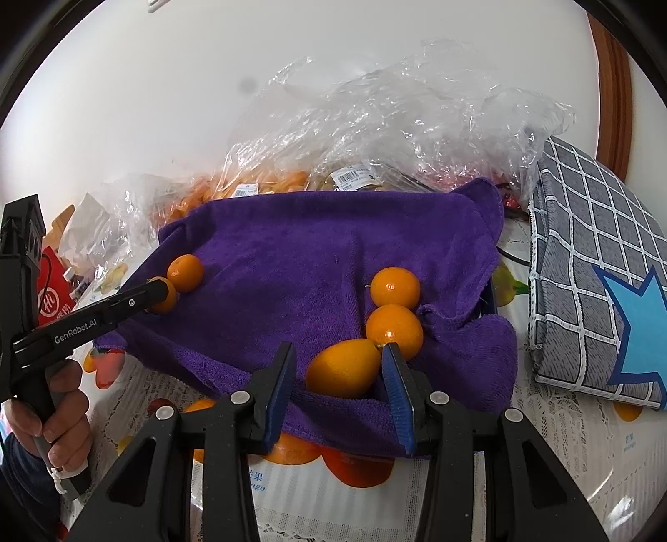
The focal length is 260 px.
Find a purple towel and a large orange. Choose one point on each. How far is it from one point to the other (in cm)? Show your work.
Purple towel: at (290, 264), depth ≈ 23.1 cm
Large orange: at (390, 322), depth ≈ 13.7 cm
Gap across the image ≈ 8.1 cm
Depth gap = 23.1 − 13.7 = 9.4 cm
Straight-line distance = √(gap across the image² + depth gap²) = √(8.1² + 9.4²) = 12.4 cm
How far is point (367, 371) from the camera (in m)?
0.12
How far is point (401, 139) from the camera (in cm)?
27.4
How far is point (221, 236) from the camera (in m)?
0.30
